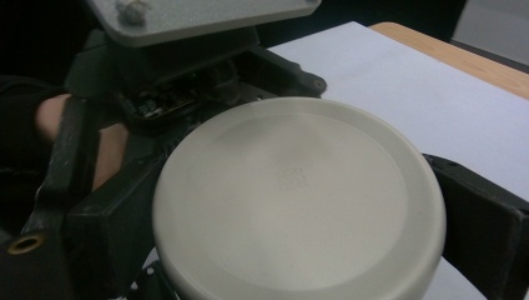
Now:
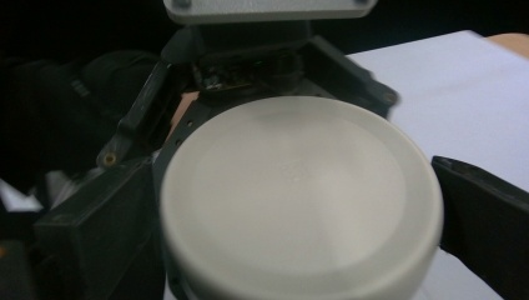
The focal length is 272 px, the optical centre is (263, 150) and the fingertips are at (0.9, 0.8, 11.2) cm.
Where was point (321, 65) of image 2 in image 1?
[251, 66]
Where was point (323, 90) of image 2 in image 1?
[262, 90]
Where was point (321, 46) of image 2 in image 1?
[253, 48]
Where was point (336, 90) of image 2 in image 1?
[270, 88]
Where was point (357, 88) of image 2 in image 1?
[288, 81]
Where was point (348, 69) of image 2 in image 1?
[279, 65]
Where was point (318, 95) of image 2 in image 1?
[261, 97]
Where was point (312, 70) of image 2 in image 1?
[243, 72]
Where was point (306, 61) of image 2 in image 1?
[237, 65]
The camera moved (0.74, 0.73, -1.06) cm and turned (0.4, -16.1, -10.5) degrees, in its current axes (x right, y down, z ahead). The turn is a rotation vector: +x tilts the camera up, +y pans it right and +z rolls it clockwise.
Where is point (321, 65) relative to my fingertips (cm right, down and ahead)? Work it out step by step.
Match in image 1: (251, 66)
Lens distortion: small
Corrected for the turn = (251, 66) rotated by (-0.4, 16.1, 10.5) degrees = (344, 71)
Shift in x = 344 - 321 = 23 px
Pixels from centre = 344 - 263 = 81 px
Depth = (focal length × move right - pixels from centre × move ahead) / shift = (272 × 0.74 - 81 × (-1.06)) / 23 = (201.28 - (-85.86)) / 23 = 287.14 / 23 = 12.5 cm
Right of the camera = (x - centre x) × depth / focal length = (321 - 263) × 12.5 / 272 = 2.7 cm
Down from the camera = (y - centre y) × depth / focal length = (65 - 150) × 12.5 / 272 = -3.9 cm
From the fingertips = (right, down, depth) - fingertips = (2.7, -3.9, 12.5) - (0.9, 0.8, 11.2) = (1.8, -4.7, 1.3) cm
Between the fingers? no
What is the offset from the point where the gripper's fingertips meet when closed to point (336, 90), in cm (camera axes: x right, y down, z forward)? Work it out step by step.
Match in image 1: (270, 88)
Lens distortion: small
Corrected for the turn = (270, 88) rotated by (-0.4, 16.1, 10.5) degrees = (361, 96)
Shift in x = 361 - 336 = 25 px
Pixels from centre = 361 - 263 = 98 px
Depth = (focal length × move right - pixels from centre × move ahead) / shift = (272 × 0.74 - 98 × (-1.06)) / 25 = (201.28 - (-103.88)) / 25 = 305.16 / 25 = 12.2 cm
Right of the camera = (x - centre x) × depth / focal length = (336 - 263) × 12.2 / 272 = 3.3 cm
Down from the camera = (y - centre y) × depth / focal length = (90 - 150) × 12.2 / 272 = -2.7 cm
From the fingertips = (right, down, depth) - fingertips = (3.3, -2.7, 12.2) - (0.9, 0.8, 11.2) = (2.4, -3.5, 1.0) cm
Between the fingers? no
